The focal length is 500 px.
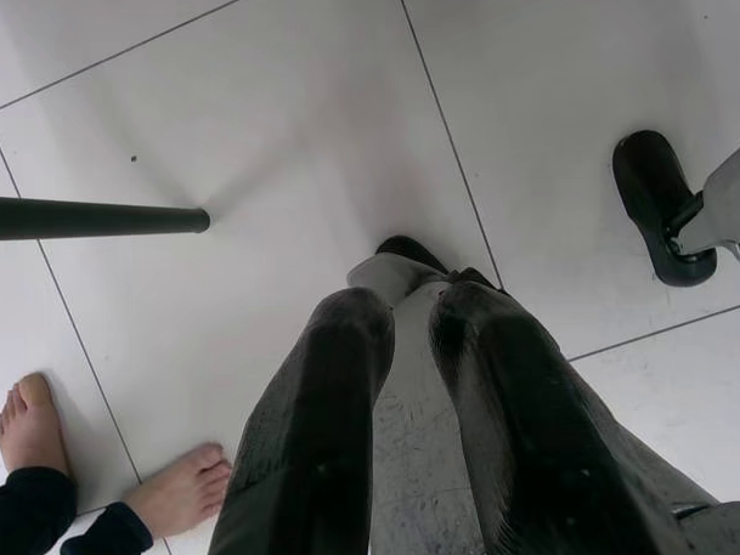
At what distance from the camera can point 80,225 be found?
0.379 metres

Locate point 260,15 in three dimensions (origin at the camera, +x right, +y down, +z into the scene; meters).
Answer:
(-0.130, -0.313, 0.586)

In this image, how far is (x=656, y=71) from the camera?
571 mm

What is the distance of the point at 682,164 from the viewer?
58.6cm

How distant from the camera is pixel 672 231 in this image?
0.549 m

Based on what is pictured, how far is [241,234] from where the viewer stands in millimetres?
640

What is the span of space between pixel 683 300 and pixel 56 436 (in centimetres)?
87.3

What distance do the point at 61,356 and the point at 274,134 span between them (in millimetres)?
443

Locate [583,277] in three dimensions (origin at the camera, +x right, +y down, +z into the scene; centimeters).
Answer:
(26.7, 0.0, 61.7)

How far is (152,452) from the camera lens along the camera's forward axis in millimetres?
715

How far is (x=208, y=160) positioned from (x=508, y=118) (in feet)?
1.228

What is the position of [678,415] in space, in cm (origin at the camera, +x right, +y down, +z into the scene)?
(39.1, 17.5, 62.5)

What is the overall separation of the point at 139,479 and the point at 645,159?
2.609 feet

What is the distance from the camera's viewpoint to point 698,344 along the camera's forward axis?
0.616 meters

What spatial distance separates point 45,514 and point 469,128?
744mm

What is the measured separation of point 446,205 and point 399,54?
0.188 metres

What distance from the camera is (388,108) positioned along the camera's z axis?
595 mm

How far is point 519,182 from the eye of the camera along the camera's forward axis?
1.975 feet
